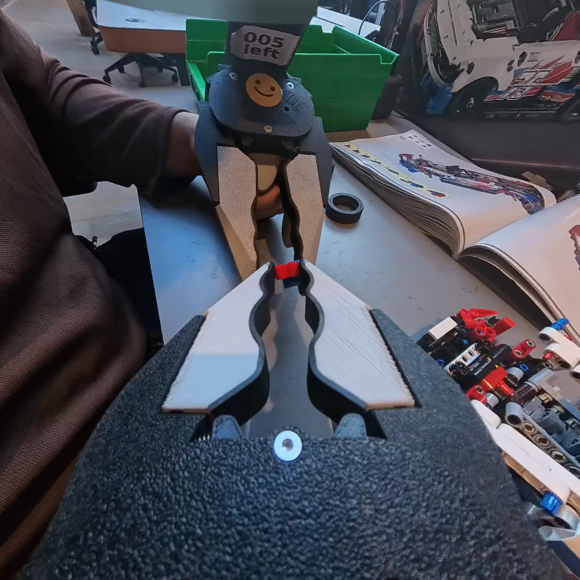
farther from camera: the point at [315, 530] or the point at [163, 399]? Answer in JSON. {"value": "point at [163, 399]"}
For the point at [373, 182] and the point at [9, 375], how much farther from the camera is the first? Report lengths in millimetres. Answer in JSON. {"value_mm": 187}
More than 8600 mm between the camera and the point at [47, 3]? Answer in JSON. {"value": false}
What's the distance from my viewpoint to the point at [482, 314]? Report lengths in millimetres. Answer in JSON. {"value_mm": 193}
Is the point at [196, 78] more distant from the camera than 190 mm? Answer in JSON. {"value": true}
So how far is the point at [482, 314] from the point at [47, 3]? Report lengths in millimetres. Answer in JSON. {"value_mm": 6566}
